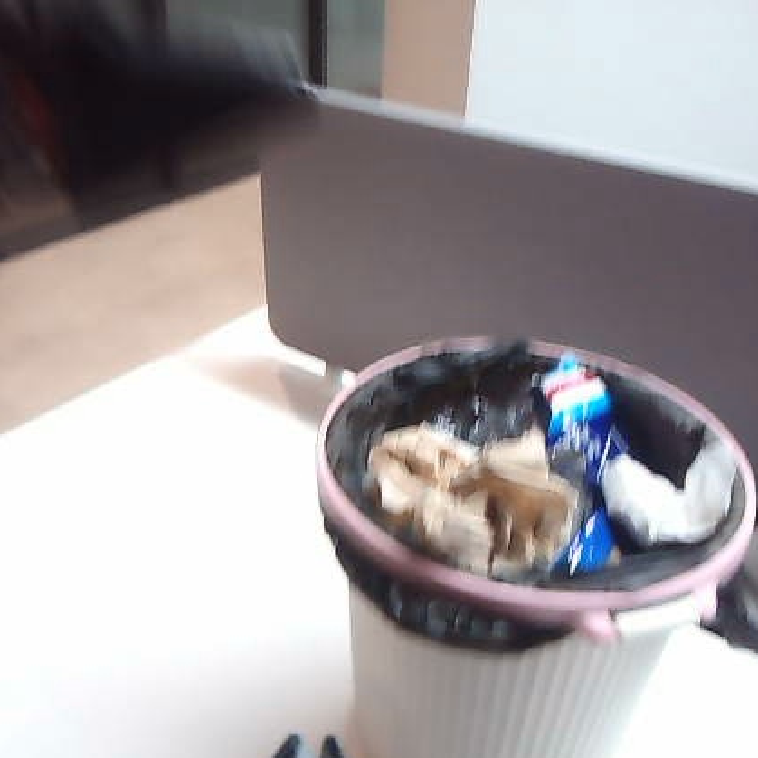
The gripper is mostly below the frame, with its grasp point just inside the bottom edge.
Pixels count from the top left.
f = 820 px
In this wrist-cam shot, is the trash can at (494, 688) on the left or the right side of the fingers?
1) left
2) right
2)
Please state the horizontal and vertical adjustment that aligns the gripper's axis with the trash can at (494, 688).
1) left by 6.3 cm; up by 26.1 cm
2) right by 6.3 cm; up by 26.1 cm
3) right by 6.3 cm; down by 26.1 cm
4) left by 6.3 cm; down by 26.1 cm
3)
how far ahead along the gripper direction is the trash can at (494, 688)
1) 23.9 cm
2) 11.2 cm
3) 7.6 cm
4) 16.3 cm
1)
